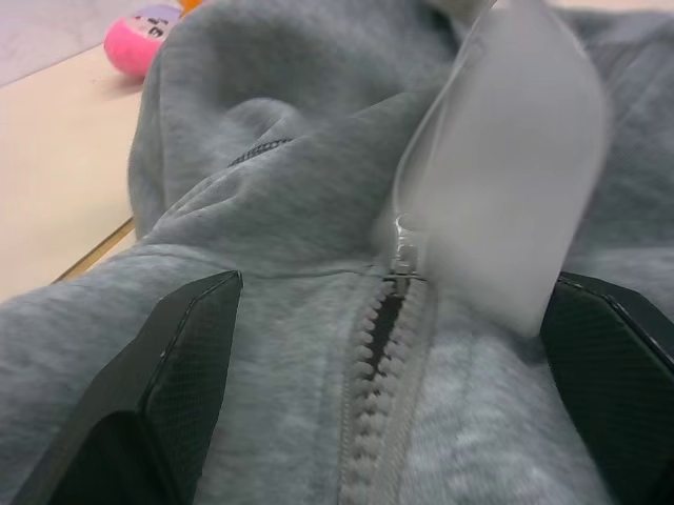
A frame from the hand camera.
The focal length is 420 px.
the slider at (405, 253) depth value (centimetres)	10.3
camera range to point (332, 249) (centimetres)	11.3
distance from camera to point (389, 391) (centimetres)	8.3
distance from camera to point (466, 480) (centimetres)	6.8
